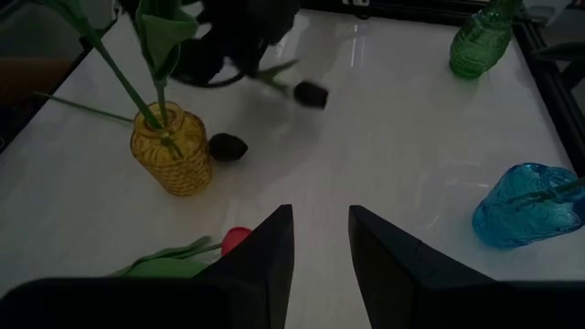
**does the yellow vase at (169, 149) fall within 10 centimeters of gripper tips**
Nope

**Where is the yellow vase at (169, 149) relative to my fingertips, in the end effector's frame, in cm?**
It's 12.6 centimeters left, 2.6 centimeters down and 16.4 centimeters forward in the gripper's frame.

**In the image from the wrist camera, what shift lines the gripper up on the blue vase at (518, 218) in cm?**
19.5 centimeters right and 8.6 centimeters down, roughly.

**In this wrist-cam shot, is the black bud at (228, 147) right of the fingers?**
Nope

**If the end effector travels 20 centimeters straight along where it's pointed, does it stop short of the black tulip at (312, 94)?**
Yep

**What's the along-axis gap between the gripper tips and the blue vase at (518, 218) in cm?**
14.2 centimeters forward.

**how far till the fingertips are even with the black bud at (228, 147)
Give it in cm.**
22.7 centimeters or so.

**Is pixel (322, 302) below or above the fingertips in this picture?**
In the picture, pixel (322, 302) is below the fingertips.

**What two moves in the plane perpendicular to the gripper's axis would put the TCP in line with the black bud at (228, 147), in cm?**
The in-plane displacement from the gripper axis to the black bud at (228, 147) amounts to 8.6 centimeters left and 4.4 centimeters down.

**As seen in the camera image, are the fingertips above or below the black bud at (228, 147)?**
In the camera image, the fingertips are below the black bud at (228, 147).

